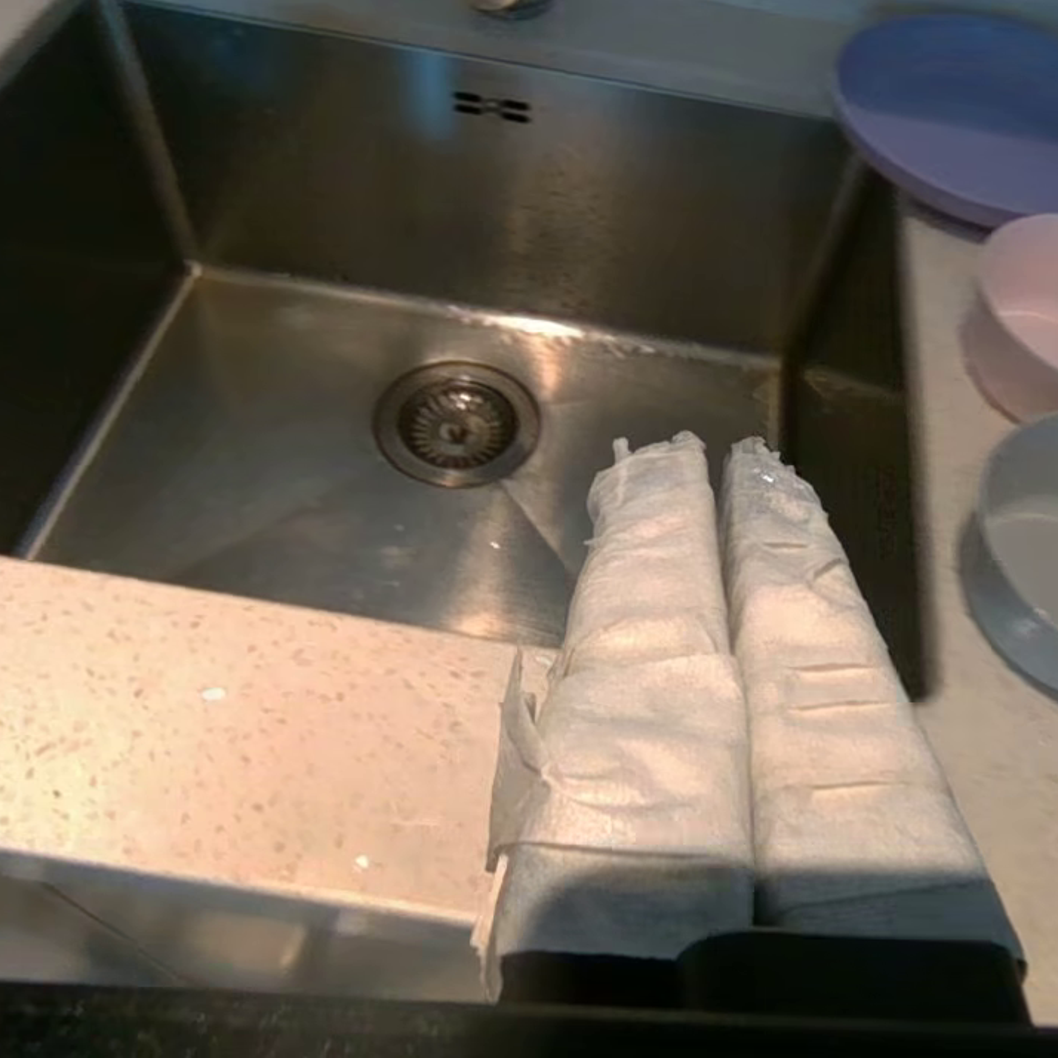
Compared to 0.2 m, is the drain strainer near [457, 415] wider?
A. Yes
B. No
B. No
